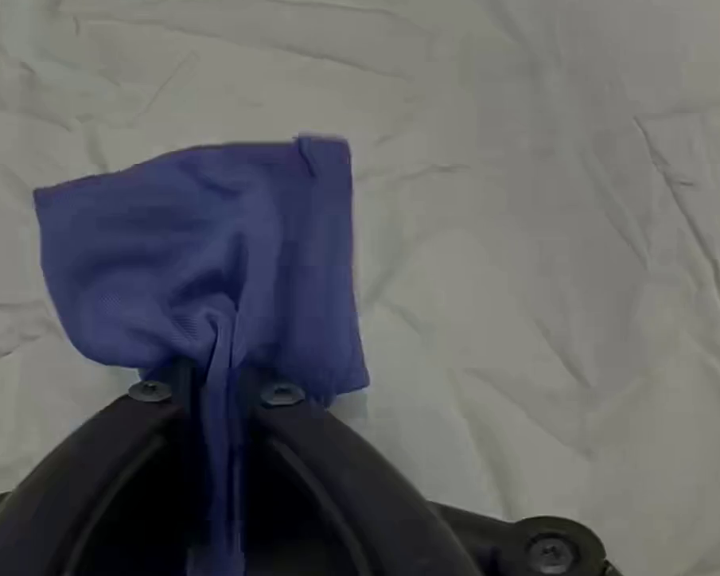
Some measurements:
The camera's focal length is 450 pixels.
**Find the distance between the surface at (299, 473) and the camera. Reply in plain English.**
About 7.9 centimeters from the camera.

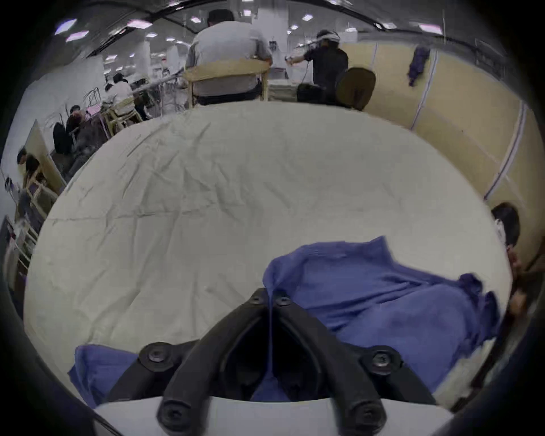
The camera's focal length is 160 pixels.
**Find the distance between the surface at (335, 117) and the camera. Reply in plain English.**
About 53.7 centimeters from the camera.

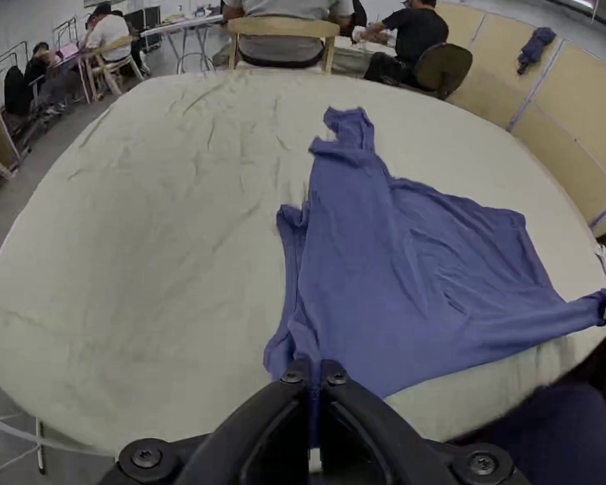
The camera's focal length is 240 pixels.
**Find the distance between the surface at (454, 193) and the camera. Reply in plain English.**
About 42.9 centimeters from the camera.

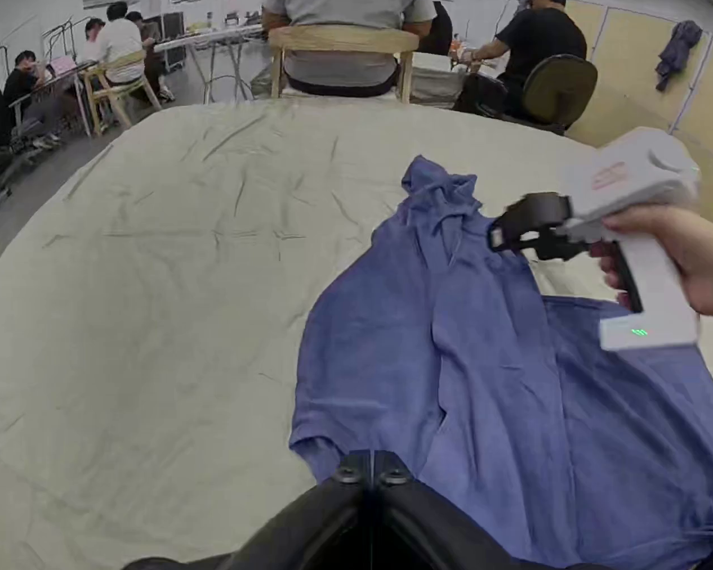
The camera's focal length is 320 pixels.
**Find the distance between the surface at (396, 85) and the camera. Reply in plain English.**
About 113.3 centimeters from the camera.

